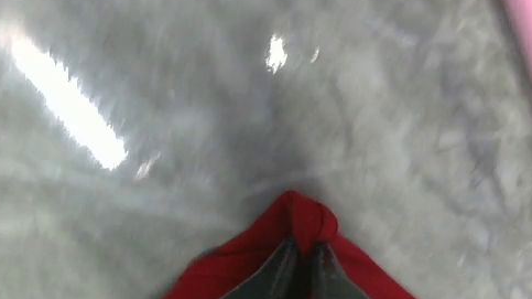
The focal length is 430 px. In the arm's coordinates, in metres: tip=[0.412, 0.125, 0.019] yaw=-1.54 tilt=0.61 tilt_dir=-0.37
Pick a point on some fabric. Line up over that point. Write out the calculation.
Fabric: pixel (296, 216)
Spot straight below the gripper: (302, 242)
Offset right in the picture ≈ -0.004 m
Offset up in the picture ≈ 0.012 m
Picture right, in the arm's axes = (cos(yaw), sin(yaw)) = (cos(-1.54), sin(-1.54)) = (0.031, -1.000)
Picture up, in the arm's axes = (-sin(yaw), cos(yaw)) = (1.000, 0.031)
Move = offset right × picture right + offset up × picture up = -0.004 × (0.031, -1.000) + 0.012 × (1.000, 0.031) = (0.012, 0.004) m
New position = tip + move = (0.412, 0.125) + (0.012, 0.004) = (0.424, 0.129) m
Length of the move = √(0.012² + 0.004²) = 0.013 m
Lined up before moving (within 0.02 m)? 0.013 < 0.02, so yes
